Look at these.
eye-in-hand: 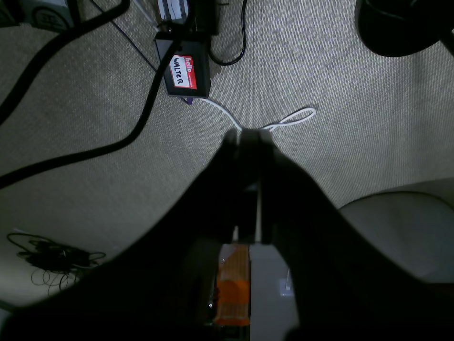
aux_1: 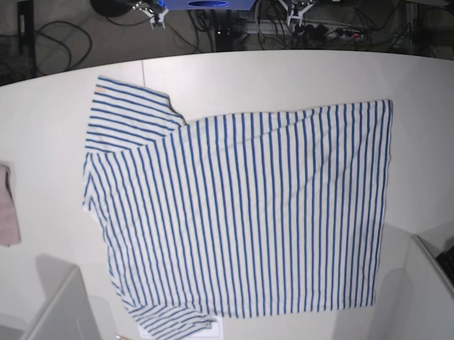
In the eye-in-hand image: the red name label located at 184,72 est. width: 0.049 m
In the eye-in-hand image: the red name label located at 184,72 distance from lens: 0.548 m
